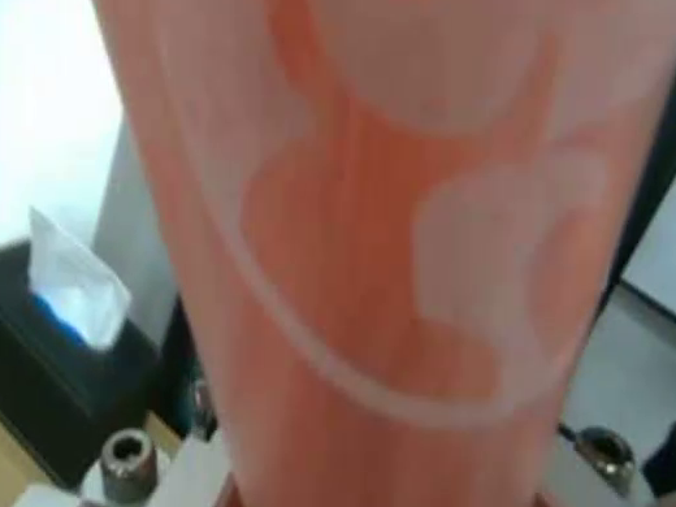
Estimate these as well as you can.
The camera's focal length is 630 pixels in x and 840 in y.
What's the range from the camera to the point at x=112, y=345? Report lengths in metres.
0.635 metres

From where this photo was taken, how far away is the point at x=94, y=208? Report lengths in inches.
28.7 inches

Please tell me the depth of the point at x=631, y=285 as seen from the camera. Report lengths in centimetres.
232.0 centimetres

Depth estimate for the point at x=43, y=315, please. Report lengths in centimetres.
58.8 centimetres

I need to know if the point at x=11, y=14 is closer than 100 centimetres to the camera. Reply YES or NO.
YES

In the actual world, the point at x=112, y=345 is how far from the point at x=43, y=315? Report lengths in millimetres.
75 millimetres

